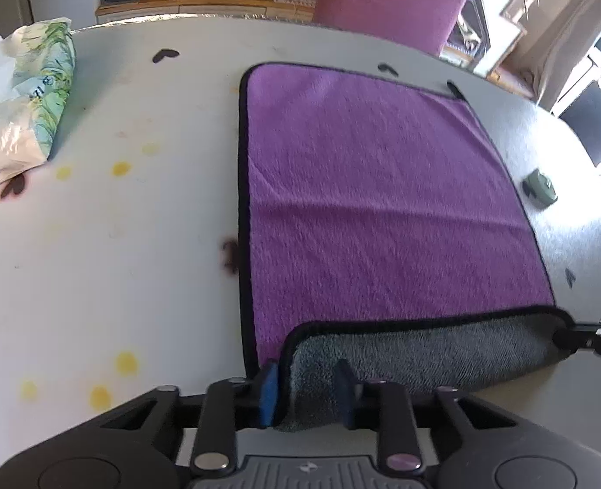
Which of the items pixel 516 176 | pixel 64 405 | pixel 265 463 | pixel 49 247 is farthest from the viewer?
pixel 516 176

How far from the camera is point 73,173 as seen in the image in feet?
0.652

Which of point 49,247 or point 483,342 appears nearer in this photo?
point 49,247

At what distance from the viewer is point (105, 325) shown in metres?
0.160

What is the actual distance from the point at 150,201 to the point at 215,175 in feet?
0.162

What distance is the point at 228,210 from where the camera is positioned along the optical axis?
0.696 feet

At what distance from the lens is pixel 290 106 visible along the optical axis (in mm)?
268

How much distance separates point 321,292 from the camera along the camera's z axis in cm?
19.6

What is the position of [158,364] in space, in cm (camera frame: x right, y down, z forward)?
(-7.9, 6.4, 15.8)

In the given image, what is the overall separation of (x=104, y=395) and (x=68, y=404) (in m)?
0.026

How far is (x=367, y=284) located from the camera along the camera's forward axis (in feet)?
0.678

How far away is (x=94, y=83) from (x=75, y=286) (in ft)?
0.708

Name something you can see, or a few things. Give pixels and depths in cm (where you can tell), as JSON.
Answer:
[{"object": "purple towel", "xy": [377, 200], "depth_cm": 24.1}, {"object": "tissue pack", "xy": [17, 126]}, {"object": "white table", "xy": [90, 252], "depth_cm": 17.7}, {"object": "pink chair", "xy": [390, 12]}]

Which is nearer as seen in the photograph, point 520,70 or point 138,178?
point 138,178

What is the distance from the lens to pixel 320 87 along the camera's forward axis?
0.292 meters

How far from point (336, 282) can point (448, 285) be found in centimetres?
9.0

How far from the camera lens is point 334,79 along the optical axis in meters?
0.305

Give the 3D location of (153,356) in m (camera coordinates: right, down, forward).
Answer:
(-0.083, 0.060, 0.160)
